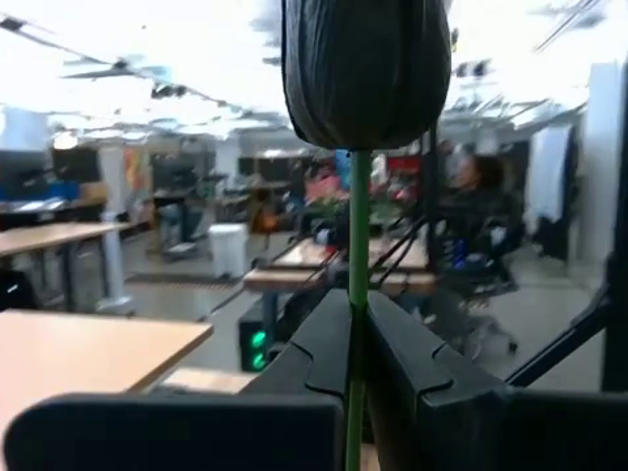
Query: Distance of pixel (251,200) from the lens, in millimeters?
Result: Roughly 5732 millimeters from the viewpoint.
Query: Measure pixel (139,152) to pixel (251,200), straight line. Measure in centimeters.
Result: I'd say 157.1 centimeters.
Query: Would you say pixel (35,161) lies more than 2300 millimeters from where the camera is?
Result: yes
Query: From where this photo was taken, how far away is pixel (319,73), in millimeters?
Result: 85 millimeters or so.
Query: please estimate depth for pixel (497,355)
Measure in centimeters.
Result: Roughly 298.5 centimeters from the viewpoint.
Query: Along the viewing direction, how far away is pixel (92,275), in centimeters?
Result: 388.1 centimeters from the camera.
